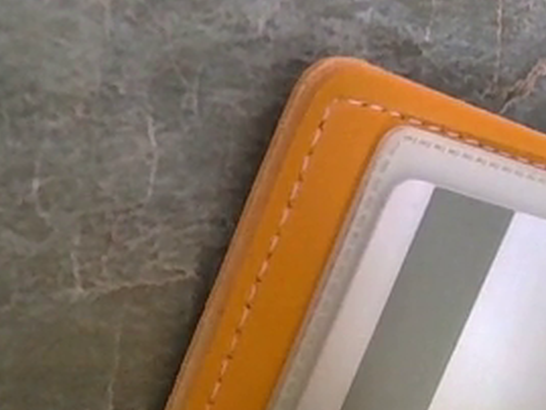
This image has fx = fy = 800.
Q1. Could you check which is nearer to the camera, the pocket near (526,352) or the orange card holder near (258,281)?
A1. orange card holder

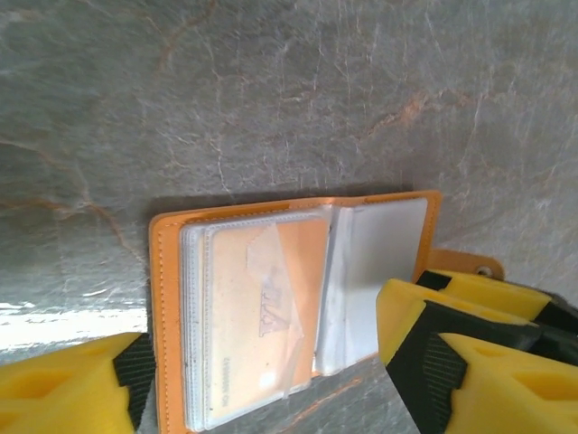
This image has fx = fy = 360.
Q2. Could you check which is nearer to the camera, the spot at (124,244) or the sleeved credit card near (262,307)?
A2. spot at (124,244)

